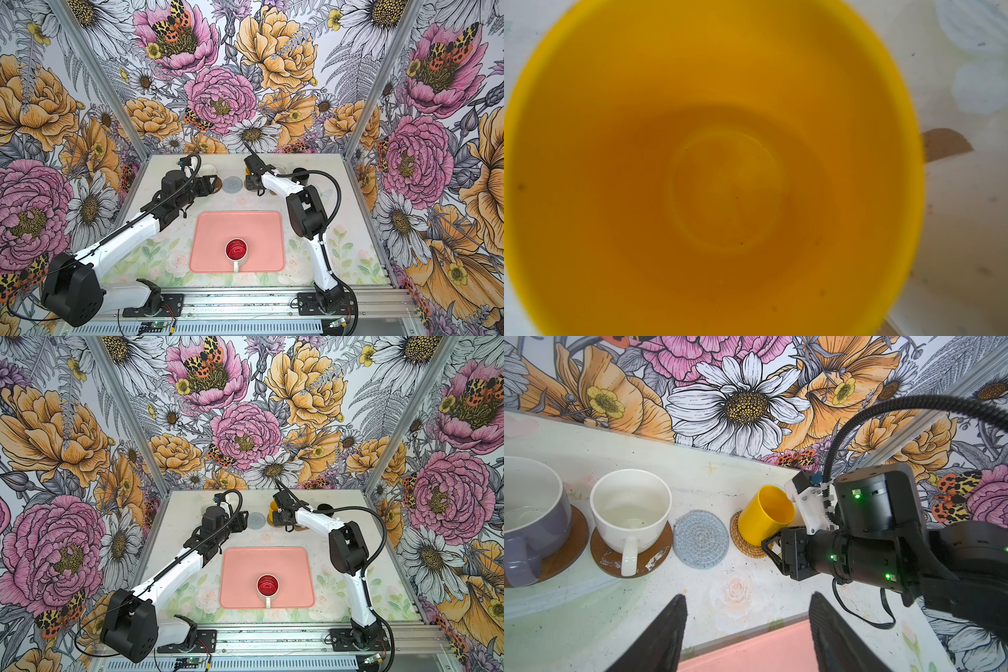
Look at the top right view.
Gripper-to-paw-shaped coaster @ column 945, row 142 alignment offset, please. Reply in plain English.
13.6 cm right and 4.6 cm up, roughly.
What's the distance from my viewpoint to the paw-shaped coaster @ column 945, row 142? Reply in plain English.
It's roughly 13.5 cm from the lens.
